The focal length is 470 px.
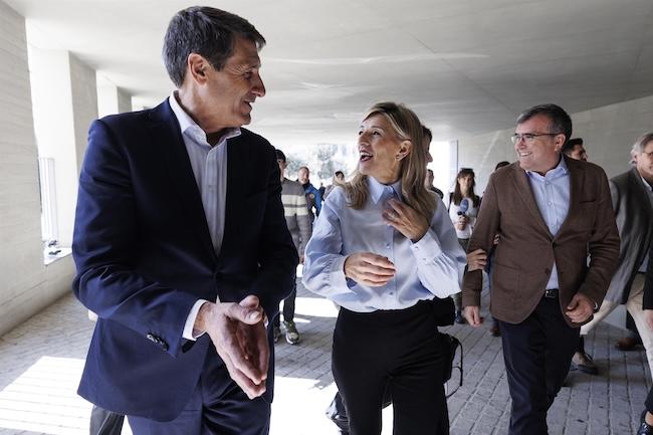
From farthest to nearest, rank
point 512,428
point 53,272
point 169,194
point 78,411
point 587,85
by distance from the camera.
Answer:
point 587,85 → point 53,272 → point 78,411 → point 512,428 → point 169,194

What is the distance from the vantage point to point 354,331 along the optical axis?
2299 millimetres

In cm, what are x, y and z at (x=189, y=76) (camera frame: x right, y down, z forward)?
(-46, -48, 158)

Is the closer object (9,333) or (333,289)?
(333,289)

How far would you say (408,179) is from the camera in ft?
7.82

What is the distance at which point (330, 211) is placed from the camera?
2.36m

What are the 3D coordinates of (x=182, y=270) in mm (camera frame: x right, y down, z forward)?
(-462, 171, 1501)

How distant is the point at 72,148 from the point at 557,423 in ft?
28.3

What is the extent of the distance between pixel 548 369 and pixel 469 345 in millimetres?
2898

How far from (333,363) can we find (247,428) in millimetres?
789

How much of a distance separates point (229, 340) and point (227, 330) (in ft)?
0.09

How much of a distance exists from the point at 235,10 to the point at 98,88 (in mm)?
6559

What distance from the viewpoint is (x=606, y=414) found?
3.91 metres

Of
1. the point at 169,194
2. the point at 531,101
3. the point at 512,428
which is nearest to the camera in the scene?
the point at 169,194

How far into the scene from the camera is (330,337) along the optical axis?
5.96 metres

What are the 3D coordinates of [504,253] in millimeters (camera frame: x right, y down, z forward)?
(1137, 231, 2988)

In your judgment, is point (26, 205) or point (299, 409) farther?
point (26, 205)

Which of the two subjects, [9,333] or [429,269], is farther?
[9,333]

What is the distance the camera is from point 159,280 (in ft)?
4.90

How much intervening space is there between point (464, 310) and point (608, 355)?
3.36 metres

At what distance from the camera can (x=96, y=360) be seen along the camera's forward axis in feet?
5.00

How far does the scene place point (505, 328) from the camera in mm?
2979

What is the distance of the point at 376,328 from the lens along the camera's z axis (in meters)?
2.25
